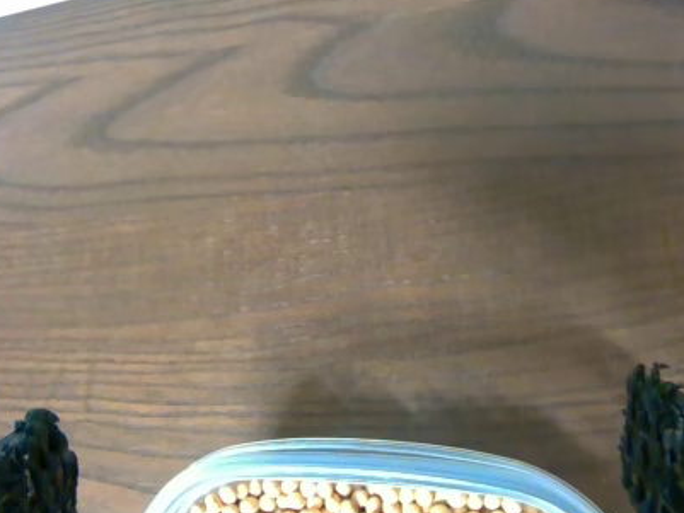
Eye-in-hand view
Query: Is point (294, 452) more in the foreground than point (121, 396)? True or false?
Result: true
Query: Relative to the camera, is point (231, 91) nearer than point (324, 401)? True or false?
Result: false
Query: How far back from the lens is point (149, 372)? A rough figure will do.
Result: 11 inches
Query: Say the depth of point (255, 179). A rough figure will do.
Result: 12 inches
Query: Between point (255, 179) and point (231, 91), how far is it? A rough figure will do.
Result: 2 inches
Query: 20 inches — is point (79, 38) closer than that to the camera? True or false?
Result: true
